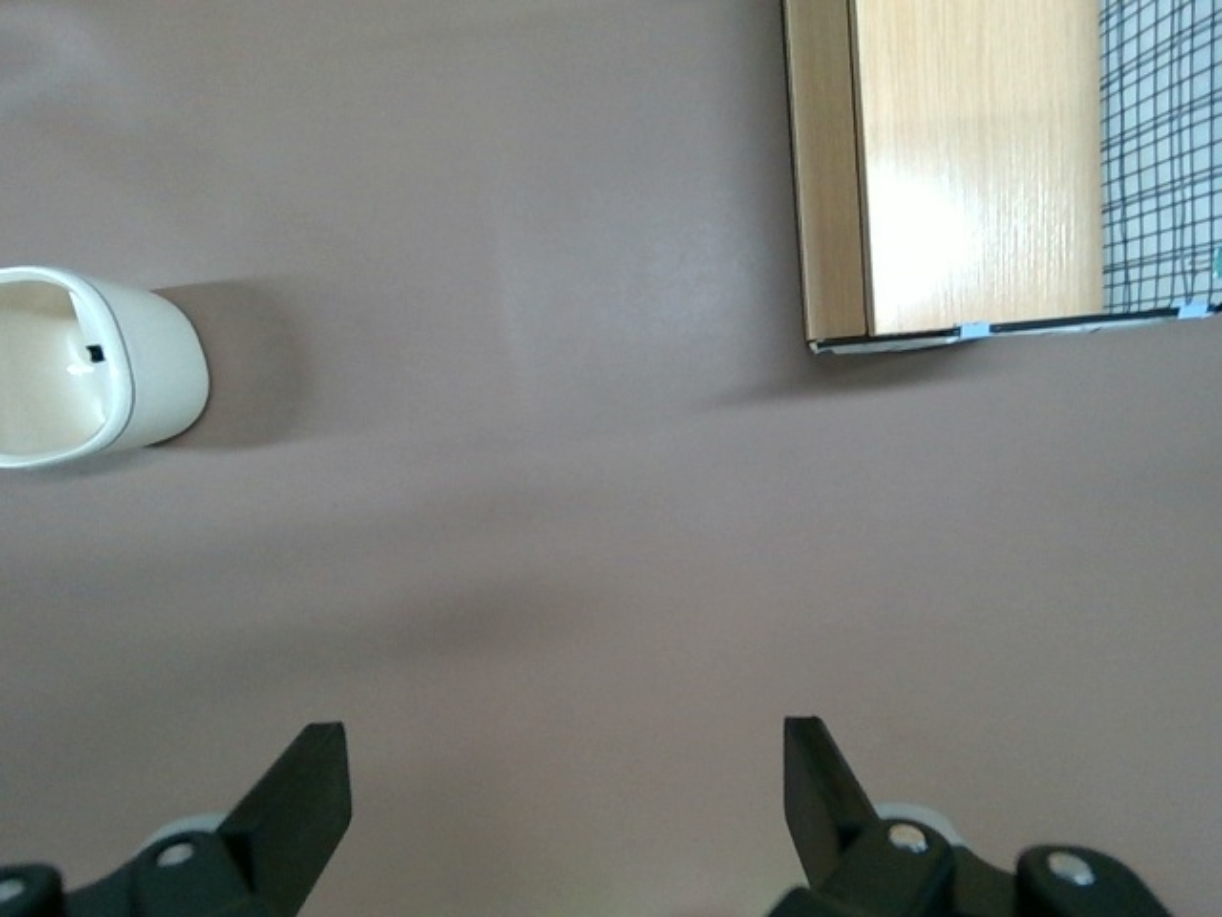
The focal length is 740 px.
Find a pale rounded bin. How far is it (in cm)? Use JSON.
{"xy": [104, 371], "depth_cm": 48.9}
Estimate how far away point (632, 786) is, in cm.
68.9
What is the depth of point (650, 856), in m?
0.700
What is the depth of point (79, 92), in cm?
58.4
